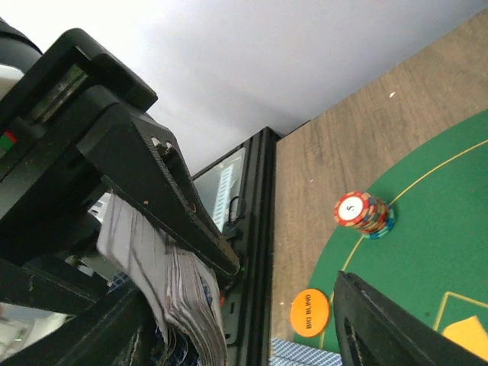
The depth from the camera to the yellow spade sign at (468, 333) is 21 cm.
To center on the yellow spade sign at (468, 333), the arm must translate right.
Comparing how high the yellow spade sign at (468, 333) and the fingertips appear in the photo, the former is lower.
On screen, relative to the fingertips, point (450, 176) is higher.
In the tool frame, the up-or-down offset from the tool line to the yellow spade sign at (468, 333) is 12 cm down.
